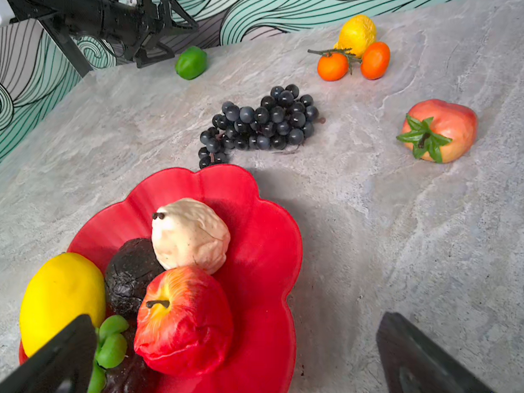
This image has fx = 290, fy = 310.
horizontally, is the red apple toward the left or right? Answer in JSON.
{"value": "left"}
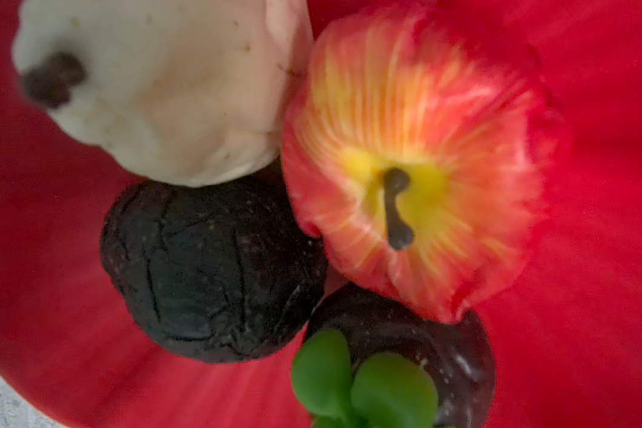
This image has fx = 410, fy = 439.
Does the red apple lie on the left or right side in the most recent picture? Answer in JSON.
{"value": "right"}
